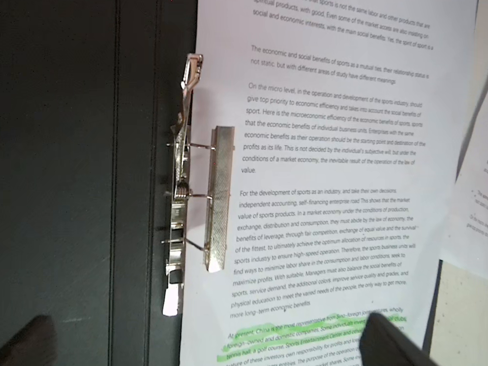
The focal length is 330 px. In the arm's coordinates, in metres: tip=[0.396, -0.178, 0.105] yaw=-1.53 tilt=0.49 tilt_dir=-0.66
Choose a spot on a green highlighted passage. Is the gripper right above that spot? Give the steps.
Green highlighted passage: at (254, 340)
Going straight down, the gripper lands at: (143, 235)
Gap right in the picture ≈ 0.069 m
Gap up in the picture ≈ -0.074 m
Picture right, in the arm's axes = (cos(yaw), sin(yaw)) = (cos(-1.53), sin(-1.53)) = (0.041, -0.999)
Picture up, in the arm's axes = (-sin(yaw), cos(yaw)) = (0.999, 0.041)
Move = gap right × picture right + gap up × picture up = 0.069 × (0.041, -0.999) + (-0.074) × (0.999, 0.041) = (-0.071, -0.072) m
New position = tip + move = (0.396, -0.178) + (-0.071, -0.072) = (0.325, -0.250) m
Length of the move = √((-0.071)² + (-0.072)²) = 0.101 m
Lined up (within 0.02 m)? 0.101 ≥ 0.02, so no
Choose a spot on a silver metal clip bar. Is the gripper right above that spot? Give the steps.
Silver metal clip bar: at (224, 133)
Going straight down, the gripper lands at: (143, 235)
Gap right in the picture ≈ 0.035 m
Gap up in the picture ≈ 0.052 m
Picture right, in the arm's axes = (cos(yaw), sin(yaw)) = (cos(-1.53), sin(-1.53)) = (0.041, -0.999)
Picture up, in the arm's axes = (-sin(yaw), cos(yaw)) = (0.999, 0.041)
Move = gap right × picture right + gap up × picture up = 0.035 × (0.041, -0.999) + 0.052 × (0.999, 0.041) = (0.053, -0.033) m
New position = tip + move = (0.396, -0.178) + (0.053, -0.033) = (0.449, -0.211) m
Length of the move = √(0.053² + (-0.033)²) = 0.062 m
Lined up (within 0.02 m)? 0.062 ≥ 0.02, so no
